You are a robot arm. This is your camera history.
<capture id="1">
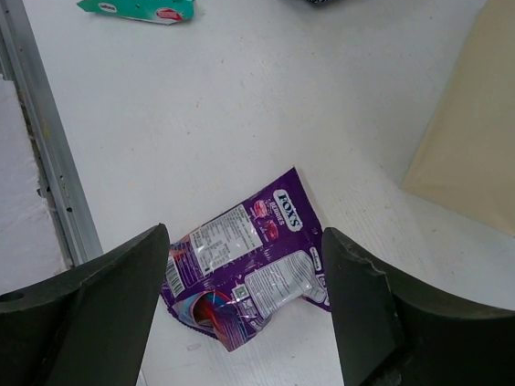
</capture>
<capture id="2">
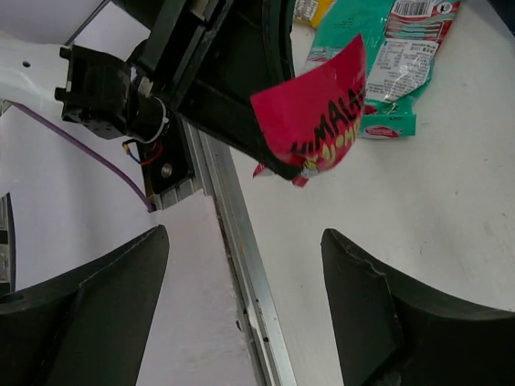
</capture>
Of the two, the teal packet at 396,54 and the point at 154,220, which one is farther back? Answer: the point at 154,220
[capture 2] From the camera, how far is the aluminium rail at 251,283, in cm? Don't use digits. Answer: forty centimetres
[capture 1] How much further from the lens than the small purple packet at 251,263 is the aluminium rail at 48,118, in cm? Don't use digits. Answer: eleven centimetres
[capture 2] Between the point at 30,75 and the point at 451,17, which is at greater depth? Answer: the point at 30,75
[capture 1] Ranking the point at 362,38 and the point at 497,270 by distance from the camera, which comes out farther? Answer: the point at 362,38
